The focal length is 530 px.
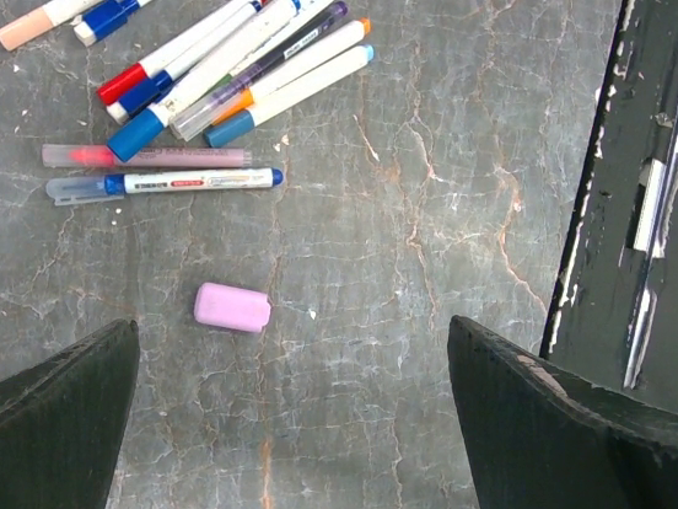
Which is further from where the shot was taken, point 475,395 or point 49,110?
point 49,110

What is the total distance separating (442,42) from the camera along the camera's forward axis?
37.0 centimetres

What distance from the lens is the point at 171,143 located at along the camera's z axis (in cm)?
31.5

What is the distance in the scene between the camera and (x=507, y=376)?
0.108m

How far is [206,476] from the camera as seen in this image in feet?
1.002

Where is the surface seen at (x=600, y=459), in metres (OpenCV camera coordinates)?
(0.036, 0.029, 0.077)

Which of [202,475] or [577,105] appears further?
[577,105]

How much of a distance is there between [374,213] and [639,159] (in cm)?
21.0

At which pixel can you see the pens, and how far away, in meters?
(235, 59), 0.308 meters

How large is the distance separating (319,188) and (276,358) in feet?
0.359

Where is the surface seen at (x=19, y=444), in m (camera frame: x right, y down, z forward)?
(-0.052, 0.031, 0.081)

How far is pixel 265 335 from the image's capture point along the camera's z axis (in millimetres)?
322

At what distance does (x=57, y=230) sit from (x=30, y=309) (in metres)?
0.047

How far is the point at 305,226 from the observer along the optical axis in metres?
0.333

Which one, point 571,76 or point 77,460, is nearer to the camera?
point 77,460

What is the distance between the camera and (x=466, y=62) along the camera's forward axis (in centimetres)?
37.3

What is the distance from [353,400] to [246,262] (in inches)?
4.29

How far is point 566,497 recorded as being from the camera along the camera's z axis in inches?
3.36
